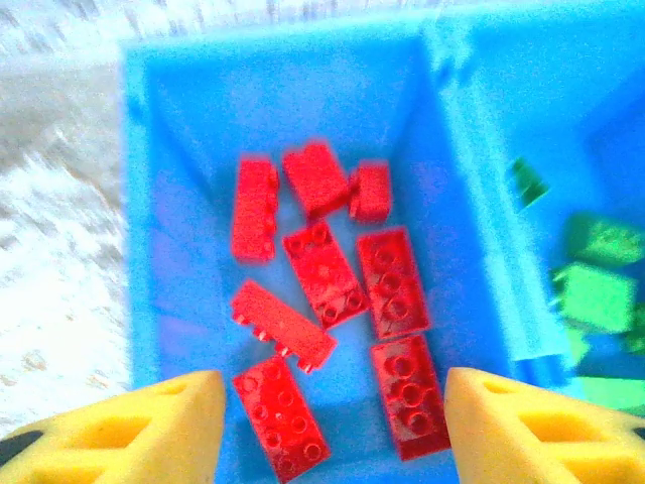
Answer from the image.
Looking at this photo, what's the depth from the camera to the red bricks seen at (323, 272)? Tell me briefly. 25 centimetres or so.
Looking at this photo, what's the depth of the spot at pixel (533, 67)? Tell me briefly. 22 centimetres or so.
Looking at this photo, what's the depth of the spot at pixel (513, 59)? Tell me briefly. 22 centimetres or so.
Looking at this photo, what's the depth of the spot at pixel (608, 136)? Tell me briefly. 27 centimetres or so.
